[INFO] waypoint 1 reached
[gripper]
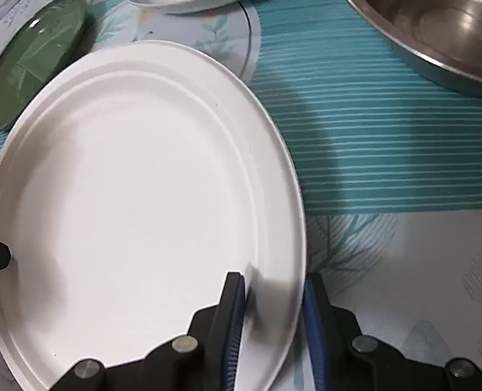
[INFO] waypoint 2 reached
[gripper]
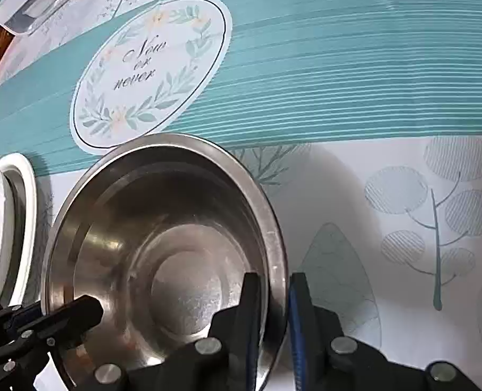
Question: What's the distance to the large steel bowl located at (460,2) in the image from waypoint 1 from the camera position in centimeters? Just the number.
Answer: 15.1

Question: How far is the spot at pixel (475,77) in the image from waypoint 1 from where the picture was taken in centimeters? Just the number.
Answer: 10.0

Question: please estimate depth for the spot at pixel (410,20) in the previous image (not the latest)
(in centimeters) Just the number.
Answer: 16.2

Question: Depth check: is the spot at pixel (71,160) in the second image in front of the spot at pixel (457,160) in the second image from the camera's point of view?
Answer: No.

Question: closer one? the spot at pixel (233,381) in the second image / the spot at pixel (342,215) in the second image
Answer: spot at pixel (233,381) in the second image

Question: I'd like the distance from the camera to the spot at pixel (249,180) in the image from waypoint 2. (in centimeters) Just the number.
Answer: 13.1

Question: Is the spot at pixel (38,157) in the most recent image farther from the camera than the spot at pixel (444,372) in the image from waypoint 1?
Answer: Yes.

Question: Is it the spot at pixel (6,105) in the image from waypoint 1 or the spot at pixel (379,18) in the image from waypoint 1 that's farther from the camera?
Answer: spot at pixel (6,105) in the image from waypoint 1

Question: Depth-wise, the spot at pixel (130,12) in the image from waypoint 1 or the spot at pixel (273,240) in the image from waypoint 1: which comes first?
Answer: spot at pixel (273,240) in the image from waypoint 1

